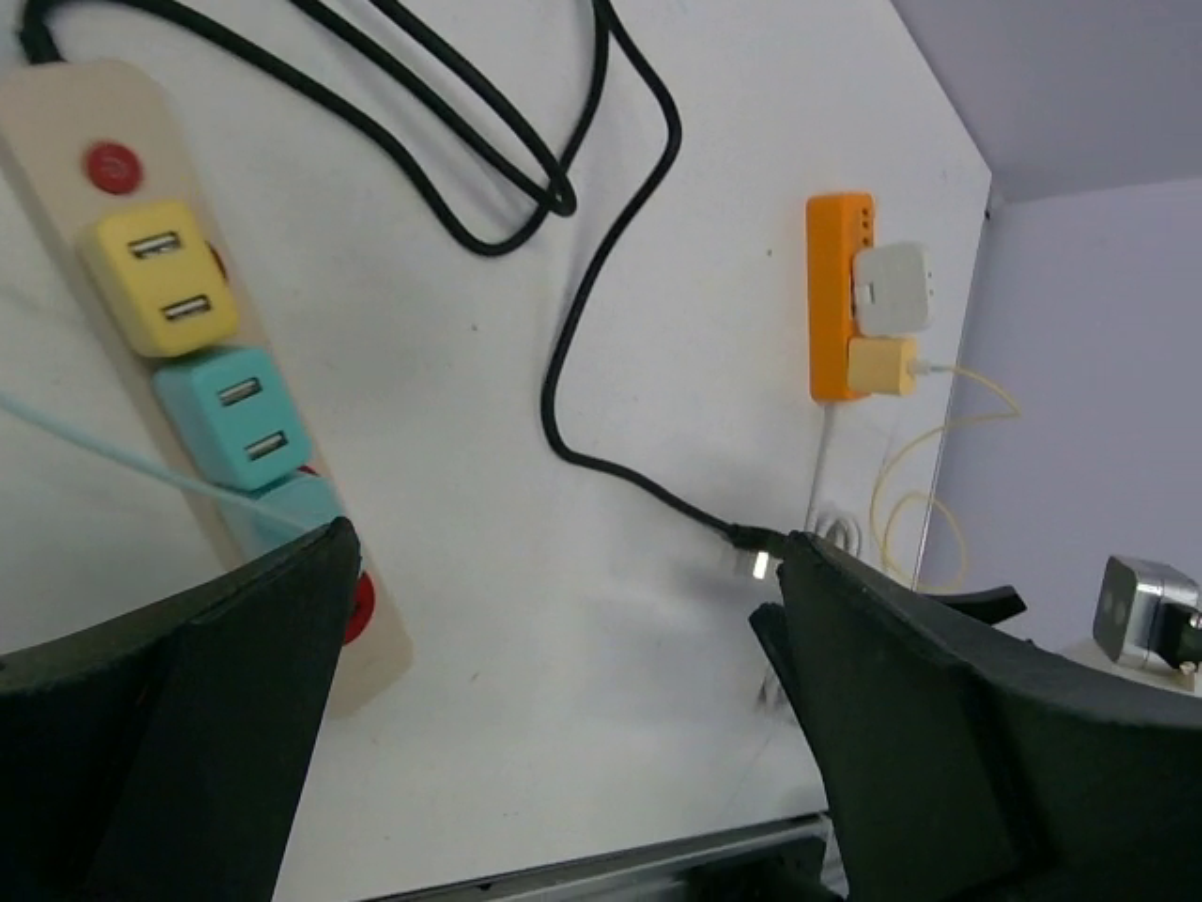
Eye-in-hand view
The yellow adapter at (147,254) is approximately 3.1 cm in width.
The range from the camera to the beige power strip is 21.6 cm.
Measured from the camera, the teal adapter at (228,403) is 21.6 cm away.
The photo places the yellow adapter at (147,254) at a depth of 19.5 cm.
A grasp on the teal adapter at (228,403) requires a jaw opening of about 3.6 cm.
